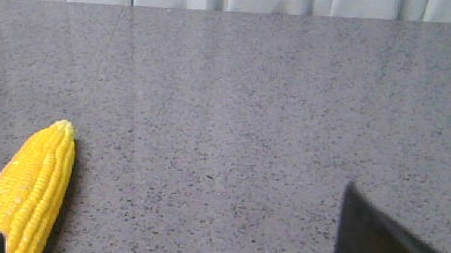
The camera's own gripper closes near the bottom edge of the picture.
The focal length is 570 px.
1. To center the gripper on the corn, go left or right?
Looks like left.
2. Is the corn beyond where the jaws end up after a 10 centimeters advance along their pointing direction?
Yep.
